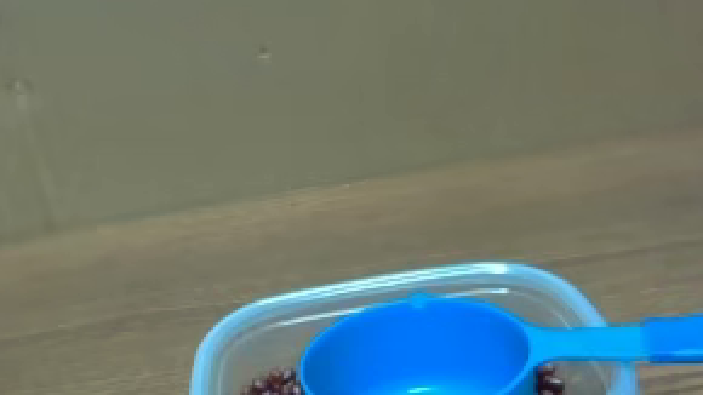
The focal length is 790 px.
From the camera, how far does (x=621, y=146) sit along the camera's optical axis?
64.6 cm

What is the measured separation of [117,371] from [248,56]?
0.877ft

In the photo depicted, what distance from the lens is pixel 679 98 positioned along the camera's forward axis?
65.8cm

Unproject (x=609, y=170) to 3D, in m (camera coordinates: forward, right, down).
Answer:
(0.607, 0.186, -0.019)

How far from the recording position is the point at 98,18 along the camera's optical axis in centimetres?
56.8

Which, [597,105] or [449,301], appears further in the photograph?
[597,105]

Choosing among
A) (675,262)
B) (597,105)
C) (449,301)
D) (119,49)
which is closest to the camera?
(449,301)

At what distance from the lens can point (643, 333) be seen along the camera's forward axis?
286 millimetres

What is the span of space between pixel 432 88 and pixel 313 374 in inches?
14.12

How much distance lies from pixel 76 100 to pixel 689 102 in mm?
482

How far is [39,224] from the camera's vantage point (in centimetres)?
62.4

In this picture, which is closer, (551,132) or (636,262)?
(636,262)

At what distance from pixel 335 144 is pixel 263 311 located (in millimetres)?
305

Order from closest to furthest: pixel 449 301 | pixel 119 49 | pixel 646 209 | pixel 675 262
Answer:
pixel 449 301
pixel 675 262
pixel 646 209
pixel 119 49

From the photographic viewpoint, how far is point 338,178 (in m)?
0.644

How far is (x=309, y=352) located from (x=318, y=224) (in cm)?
27.4

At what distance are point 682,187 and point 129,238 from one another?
0.399 meters

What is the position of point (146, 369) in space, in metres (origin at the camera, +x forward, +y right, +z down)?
(0.435, -0.117, 0.098)

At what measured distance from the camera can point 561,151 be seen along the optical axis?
651mm

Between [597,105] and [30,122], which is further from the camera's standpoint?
[597,105]

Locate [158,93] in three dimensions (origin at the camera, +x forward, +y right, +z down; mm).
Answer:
(596, -150, -80)

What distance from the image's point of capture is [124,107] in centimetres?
59.7

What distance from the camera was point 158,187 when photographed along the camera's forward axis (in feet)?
2.053
